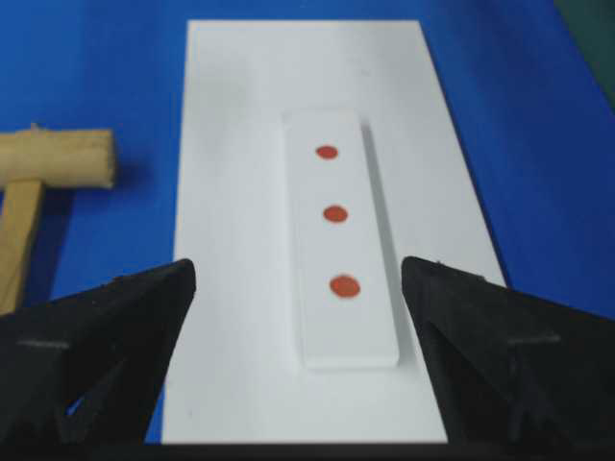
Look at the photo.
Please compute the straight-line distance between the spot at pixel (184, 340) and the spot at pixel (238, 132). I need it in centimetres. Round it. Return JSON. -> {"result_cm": 19}
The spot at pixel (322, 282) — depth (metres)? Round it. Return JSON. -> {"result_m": 0.39}
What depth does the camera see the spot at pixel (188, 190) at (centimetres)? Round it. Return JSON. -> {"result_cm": 45}
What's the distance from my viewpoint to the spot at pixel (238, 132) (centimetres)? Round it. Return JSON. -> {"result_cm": 49}
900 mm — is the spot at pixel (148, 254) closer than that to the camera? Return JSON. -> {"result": true}
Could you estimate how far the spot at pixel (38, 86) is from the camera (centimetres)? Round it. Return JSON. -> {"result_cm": 52}
